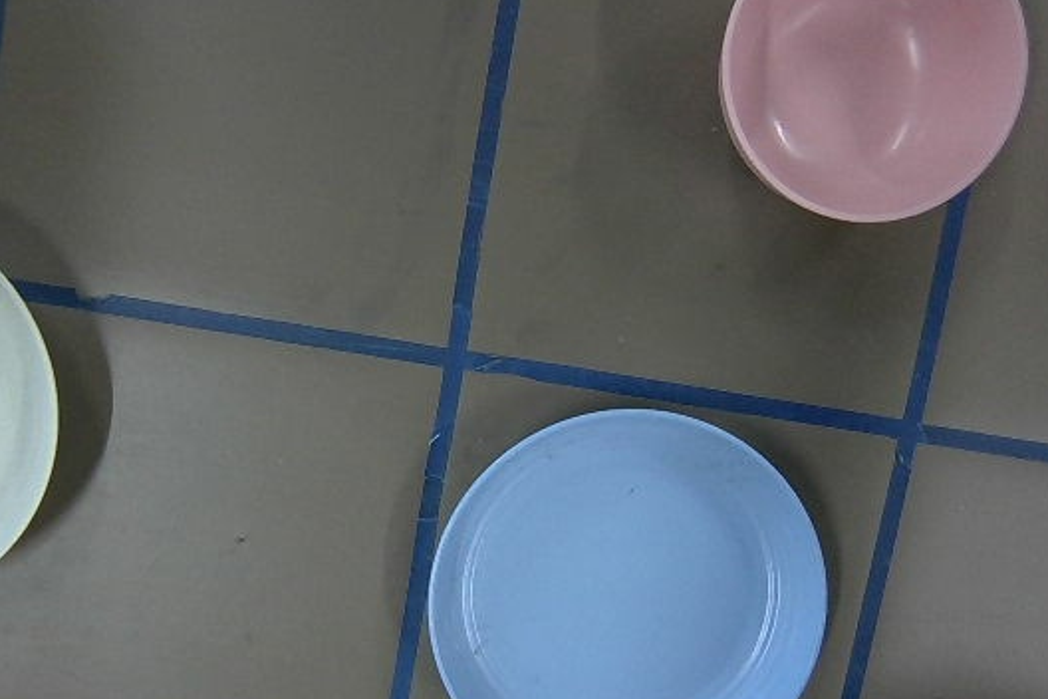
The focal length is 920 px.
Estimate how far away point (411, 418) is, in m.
0.472
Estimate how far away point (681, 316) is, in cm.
46.9
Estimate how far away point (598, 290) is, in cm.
46.7
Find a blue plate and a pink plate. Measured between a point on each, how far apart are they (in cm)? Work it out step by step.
Blue plate: at (628, 586), depth: about 48.3 cm
Pink plate: at (876, 44), depth: about 44.5 cm
Offset across the image: about 29.5 cm
Depth offset = 48.3 - 44.5 = 3.8 cm
Straight-line distance = sqrt(offset across the image^2 + depth offset^2) = sqrt(29.5^2 + 3.8^2) = 29.7 cm
